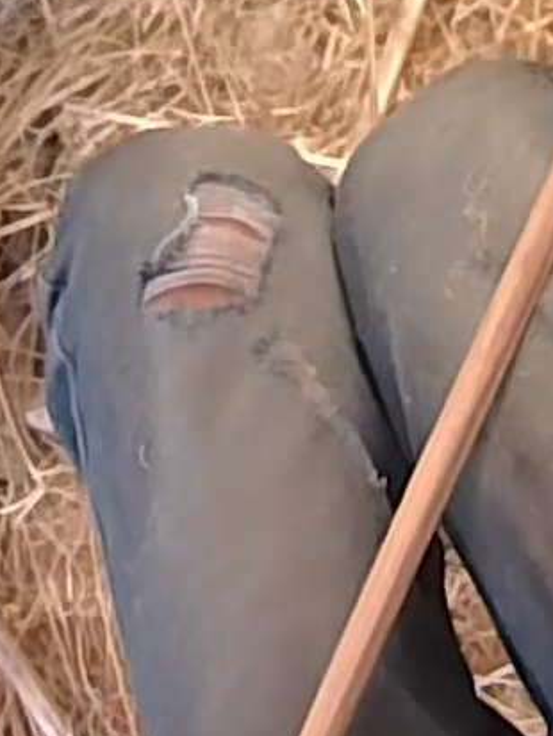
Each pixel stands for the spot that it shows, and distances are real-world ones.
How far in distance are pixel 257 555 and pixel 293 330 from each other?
8.5 centimetres

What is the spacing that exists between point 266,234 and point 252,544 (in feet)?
0.38

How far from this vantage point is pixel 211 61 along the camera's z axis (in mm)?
943

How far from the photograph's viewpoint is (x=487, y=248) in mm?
432

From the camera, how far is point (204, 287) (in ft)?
1.50

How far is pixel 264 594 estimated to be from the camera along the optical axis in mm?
454

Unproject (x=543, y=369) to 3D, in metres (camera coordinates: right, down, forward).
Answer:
(0.094, 0.000, 0.426)

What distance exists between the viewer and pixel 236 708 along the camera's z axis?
46.0 cm

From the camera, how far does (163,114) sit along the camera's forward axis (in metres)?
0.94

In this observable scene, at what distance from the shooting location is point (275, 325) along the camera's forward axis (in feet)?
1.52

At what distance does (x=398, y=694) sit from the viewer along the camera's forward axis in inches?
18.67

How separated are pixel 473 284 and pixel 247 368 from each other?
8.9 centimetres

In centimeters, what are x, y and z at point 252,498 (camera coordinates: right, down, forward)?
(-0.9, 4.8, 45.5)

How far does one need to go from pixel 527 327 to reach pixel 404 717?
6.51 inches

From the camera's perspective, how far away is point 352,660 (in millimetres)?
417

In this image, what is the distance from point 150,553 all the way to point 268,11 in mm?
575

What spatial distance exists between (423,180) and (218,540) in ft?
0.50

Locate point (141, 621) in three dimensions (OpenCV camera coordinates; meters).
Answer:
(-0.053, 0.100, 0.482)
